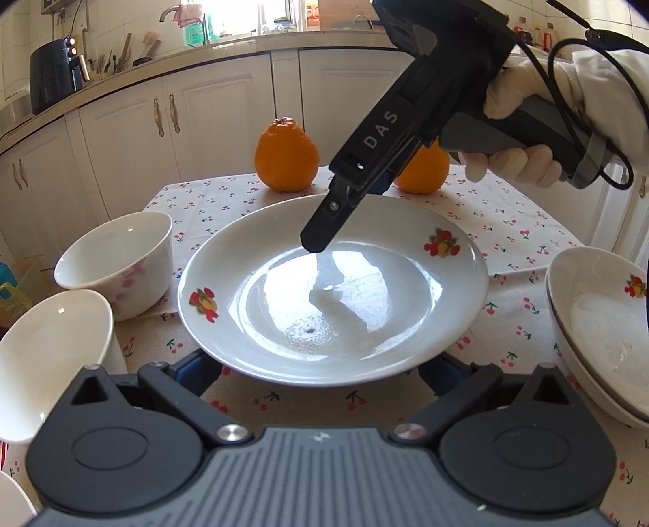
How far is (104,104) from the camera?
0.733 meters

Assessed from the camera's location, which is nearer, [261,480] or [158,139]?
[261,480]

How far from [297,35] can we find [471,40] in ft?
2.710

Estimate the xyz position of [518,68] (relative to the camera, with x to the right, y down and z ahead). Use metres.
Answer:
(0.119, -0.124, 0.121)

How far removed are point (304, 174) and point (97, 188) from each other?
1058mm

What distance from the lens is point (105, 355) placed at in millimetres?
111

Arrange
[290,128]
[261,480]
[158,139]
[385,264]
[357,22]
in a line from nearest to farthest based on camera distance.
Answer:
[261,480] < [385,264] < [290,128] < [158,139] < [357,22]

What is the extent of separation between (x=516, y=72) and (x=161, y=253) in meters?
0.261

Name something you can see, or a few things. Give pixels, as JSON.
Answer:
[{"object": "stacked plates", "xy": [600, 324]}]

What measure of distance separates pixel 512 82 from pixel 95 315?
0.282 m

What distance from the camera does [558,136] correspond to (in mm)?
129

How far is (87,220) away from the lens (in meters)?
0.993

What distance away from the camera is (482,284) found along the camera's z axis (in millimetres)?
130

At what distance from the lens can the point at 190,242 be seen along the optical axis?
285mm

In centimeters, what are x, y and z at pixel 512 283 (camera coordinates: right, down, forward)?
(16.1, 0.9, 21.8)

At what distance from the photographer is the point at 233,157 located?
0.946 m

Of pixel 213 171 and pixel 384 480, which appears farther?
pixel 213 171

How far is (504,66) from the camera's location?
0.127m
